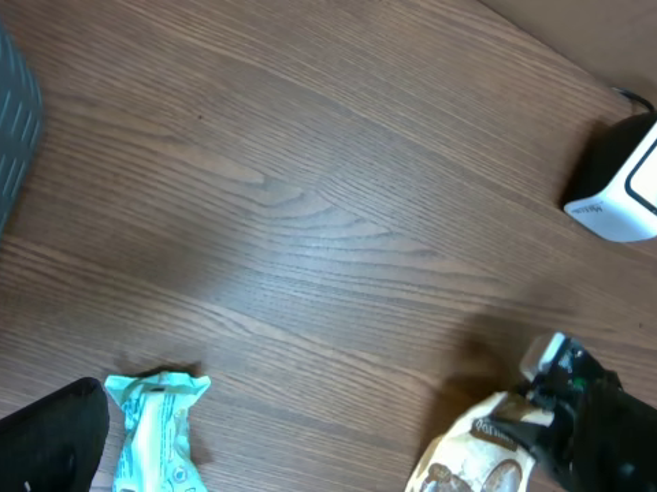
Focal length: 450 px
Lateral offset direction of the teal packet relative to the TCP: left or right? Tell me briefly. Looks like left.
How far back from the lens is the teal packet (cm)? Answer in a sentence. That's 34.0 cm.
